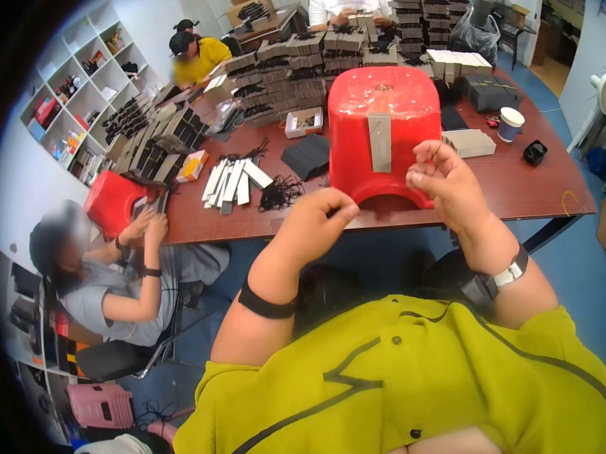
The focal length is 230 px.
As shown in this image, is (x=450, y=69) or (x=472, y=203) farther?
(x=450, y=69)

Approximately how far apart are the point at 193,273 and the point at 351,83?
1079 millimetres

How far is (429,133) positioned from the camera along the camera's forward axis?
1.018 ft

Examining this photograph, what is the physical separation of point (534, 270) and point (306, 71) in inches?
27.38

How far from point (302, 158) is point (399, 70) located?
0.33 m

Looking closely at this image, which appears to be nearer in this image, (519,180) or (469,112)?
(519,180)

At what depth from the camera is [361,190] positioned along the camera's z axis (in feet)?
1.52

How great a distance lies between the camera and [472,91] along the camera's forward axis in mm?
508

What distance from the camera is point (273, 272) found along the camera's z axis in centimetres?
27.6

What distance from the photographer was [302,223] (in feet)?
0.91

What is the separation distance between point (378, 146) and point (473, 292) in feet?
0.85

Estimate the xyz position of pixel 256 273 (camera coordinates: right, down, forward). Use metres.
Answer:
(-0.060, 0.058, 0.290)

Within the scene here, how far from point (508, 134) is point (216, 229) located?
2.891 feet

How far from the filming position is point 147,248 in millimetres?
599

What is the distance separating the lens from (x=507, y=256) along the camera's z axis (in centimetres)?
21.1

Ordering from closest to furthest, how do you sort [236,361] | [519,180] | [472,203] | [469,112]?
[472,203] → [236,361] → [519,180] → [469,112]

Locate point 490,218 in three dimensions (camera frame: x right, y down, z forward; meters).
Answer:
(0.232, -0.013, 0.222)

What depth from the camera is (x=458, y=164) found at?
0.24 metres

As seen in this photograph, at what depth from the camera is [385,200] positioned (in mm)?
482

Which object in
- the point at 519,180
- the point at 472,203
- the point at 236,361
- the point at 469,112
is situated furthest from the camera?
the point at 469,112

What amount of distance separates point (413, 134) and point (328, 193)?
175mm

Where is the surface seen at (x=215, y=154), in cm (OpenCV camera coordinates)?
(-32.3, -25.9, 77.6)
